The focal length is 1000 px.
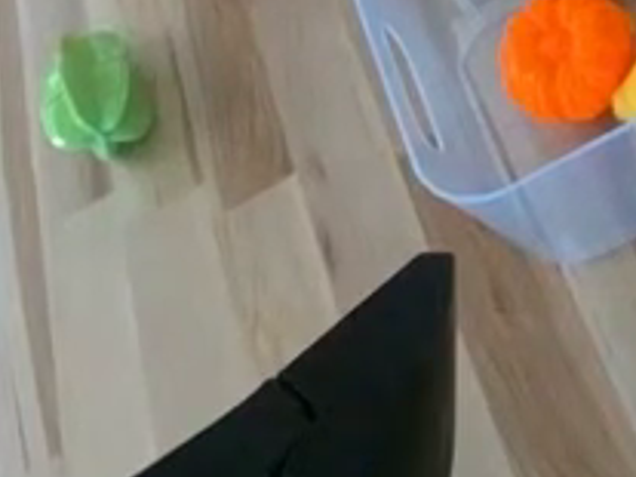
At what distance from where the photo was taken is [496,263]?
1.212 feet

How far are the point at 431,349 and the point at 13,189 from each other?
0.468 meters

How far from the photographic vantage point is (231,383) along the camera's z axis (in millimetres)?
412

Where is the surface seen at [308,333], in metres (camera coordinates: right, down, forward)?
(-0.002, 0.037, 0.402)

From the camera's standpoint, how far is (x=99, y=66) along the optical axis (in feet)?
1.568

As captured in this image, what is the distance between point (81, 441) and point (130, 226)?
9.5 cm

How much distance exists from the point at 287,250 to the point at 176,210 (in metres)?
0.066

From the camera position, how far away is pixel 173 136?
48.1 cm

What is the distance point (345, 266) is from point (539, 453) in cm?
11.2

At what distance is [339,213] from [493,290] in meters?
0.080

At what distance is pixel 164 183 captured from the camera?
472mm

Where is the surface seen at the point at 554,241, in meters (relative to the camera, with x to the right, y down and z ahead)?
(0.080, 0.001, 0.331)

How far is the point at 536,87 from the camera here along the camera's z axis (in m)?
0.352

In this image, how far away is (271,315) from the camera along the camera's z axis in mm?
415

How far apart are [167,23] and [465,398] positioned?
10.30 inches

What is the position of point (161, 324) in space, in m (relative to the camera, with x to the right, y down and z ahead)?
(-0.063, 0.035, 0.442)

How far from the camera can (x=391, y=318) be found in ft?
0.290

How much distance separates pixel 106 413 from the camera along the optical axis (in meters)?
0.439
